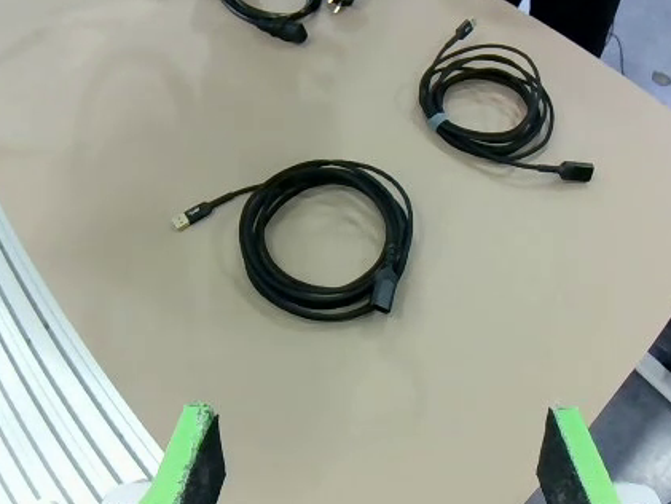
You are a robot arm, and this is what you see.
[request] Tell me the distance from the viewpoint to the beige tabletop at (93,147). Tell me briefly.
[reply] About 55.5 cm from the camera.
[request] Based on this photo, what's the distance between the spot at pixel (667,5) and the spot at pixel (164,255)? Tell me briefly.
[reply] About 241.5 cm.
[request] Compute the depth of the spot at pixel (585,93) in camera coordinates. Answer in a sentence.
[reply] It's about 56.2 cm away.
